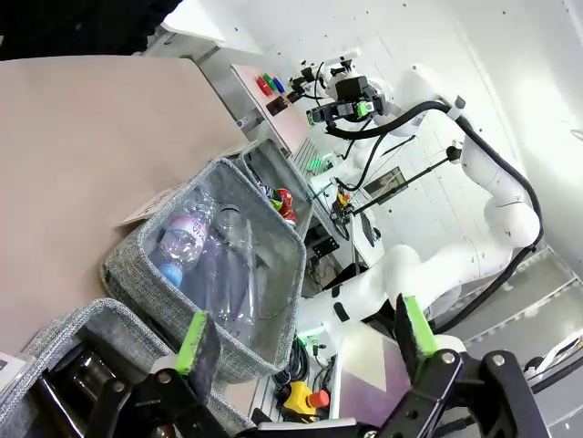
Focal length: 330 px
**Question:** What depth does the camera see the spot at column 339, row 108 at?
**Answer:** Roughly 61.9 cm.

**Question:** What depth does the camera see the spot at column 285, row 186 at?
**Answer:** Roughly 88.9 cm.

**Question:** What depth does the camera see the spot at column 216, row 223 at?
**Answer:** Roughly 56.1 cm.

**Question:** What depth does the camera see the spot at column 264, row 45 at?
**Answer:** Roughly 288.6 cm.

**Question:** What depth does the camera see the spot at column 222, row 77 at?
**Answer:** Roughly 299.1 cm.

**Question:** What depth does the camera see the spot at column 208, row 30 at?
**Answer:** Roughly 117.3 cm.

